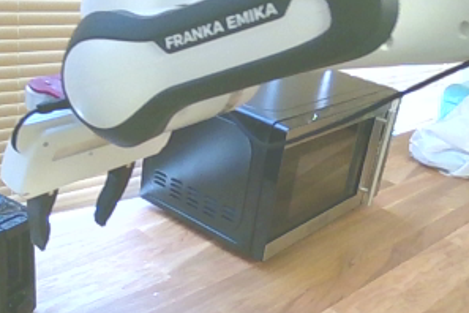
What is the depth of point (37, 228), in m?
0.66
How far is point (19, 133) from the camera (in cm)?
55.0
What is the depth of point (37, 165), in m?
0.57
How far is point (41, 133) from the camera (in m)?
0.55
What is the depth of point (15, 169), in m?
0.57
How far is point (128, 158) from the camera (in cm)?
68.2
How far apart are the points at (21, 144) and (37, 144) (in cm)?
1.6
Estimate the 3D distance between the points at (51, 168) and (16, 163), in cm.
3.3
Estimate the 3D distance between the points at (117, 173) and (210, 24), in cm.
34.2
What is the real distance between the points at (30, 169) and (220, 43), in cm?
25.8
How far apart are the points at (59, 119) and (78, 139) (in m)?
0.03
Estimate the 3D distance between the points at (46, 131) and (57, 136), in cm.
1.3
